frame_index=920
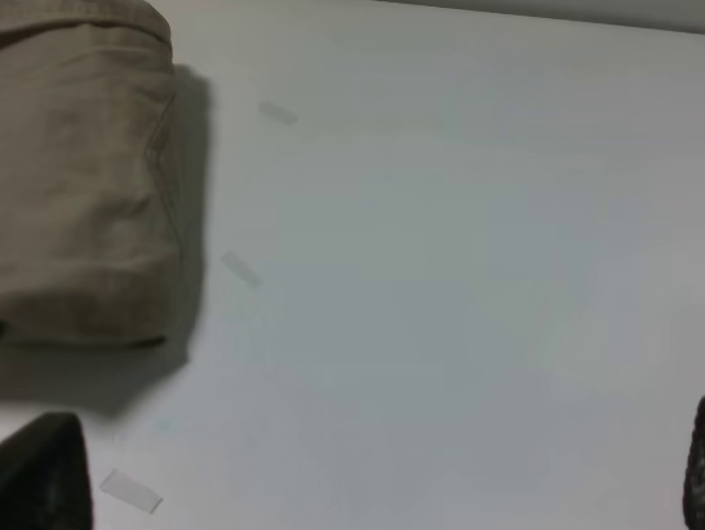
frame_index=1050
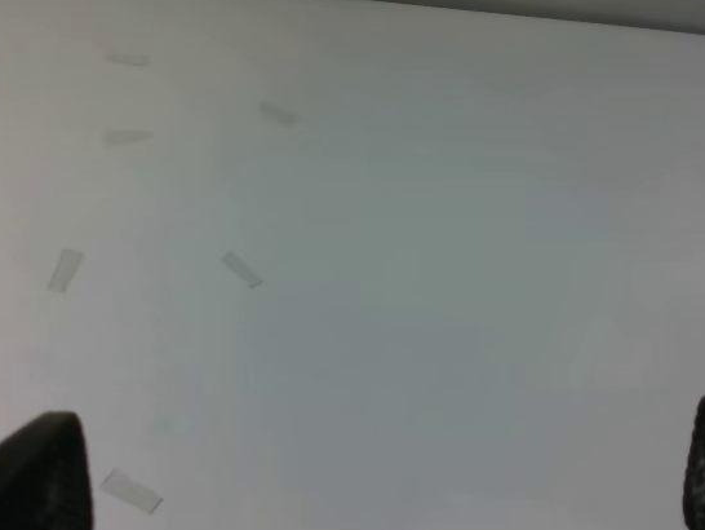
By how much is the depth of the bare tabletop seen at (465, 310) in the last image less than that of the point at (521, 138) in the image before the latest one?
0.105 m
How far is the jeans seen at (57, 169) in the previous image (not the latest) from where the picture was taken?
0.418 m
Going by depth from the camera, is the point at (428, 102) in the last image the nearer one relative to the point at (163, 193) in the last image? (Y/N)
N
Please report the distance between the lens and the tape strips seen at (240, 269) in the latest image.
0.459 m
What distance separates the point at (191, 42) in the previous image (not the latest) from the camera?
0.614 m
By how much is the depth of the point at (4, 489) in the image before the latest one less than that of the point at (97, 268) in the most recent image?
0.358 m
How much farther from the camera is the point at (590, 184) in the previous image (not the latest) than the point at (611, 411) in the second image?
0.118 m
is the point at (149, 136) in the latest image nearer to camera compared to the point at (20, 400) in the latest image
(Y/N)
N
